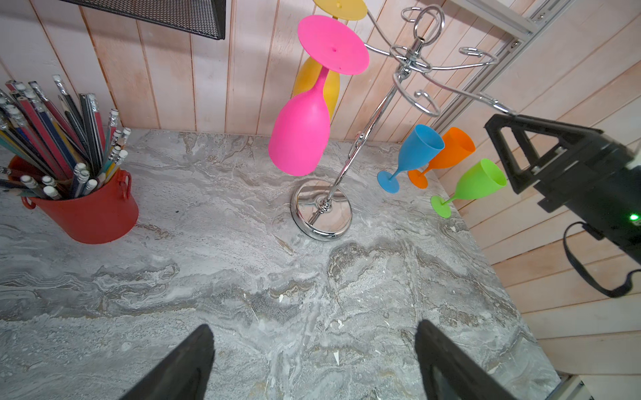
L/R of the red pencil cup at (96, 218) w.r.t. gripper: left
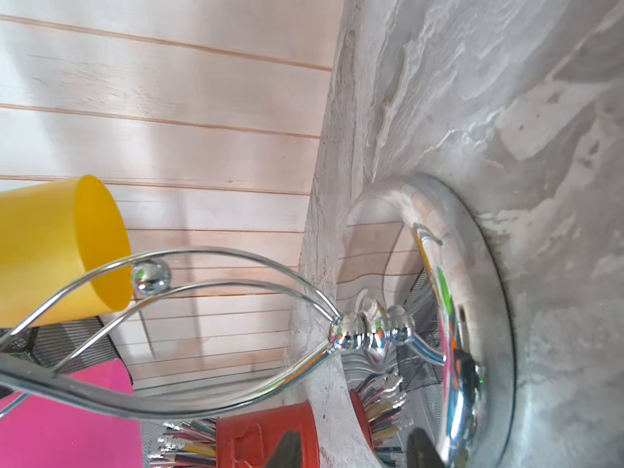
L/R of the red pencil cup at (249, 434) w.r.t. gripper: left
